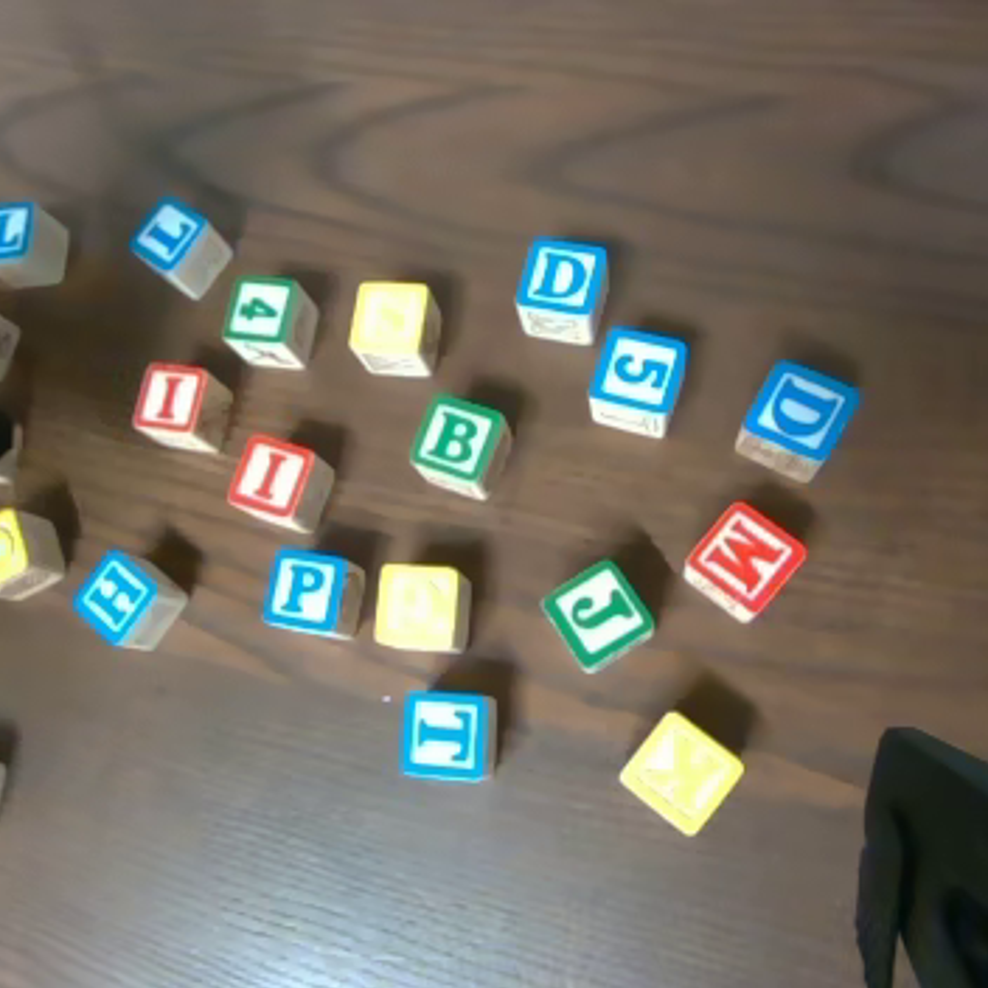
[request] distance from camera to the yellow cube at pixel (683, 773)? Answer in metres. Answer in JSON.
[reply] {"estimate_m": 0.306}
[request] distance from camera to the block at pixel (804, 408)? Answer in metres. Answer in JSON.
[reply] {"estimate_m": 0.321}
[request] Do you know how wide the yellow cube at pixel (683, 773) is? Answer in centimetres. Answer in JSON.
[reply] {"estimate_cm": 3.1}
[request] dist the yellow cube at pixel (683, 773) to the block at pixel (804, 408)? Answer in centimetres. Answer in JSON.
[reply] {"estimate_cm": 13.4}
